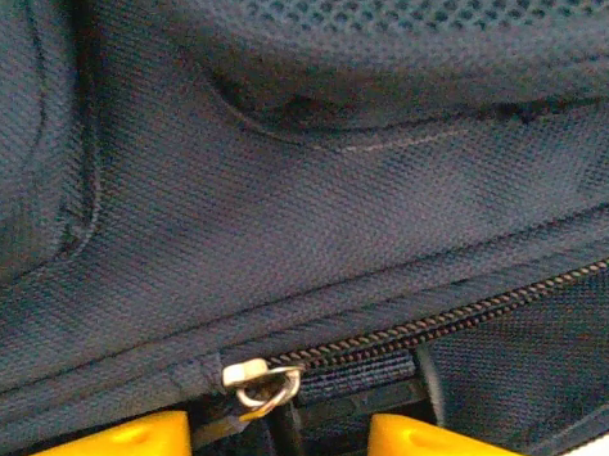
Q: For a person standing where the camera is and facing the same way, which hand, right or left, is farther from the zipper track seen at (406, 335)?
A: Left.
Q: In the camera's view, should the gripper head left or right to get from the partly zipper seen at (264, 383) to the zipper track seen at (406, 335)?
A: Right.
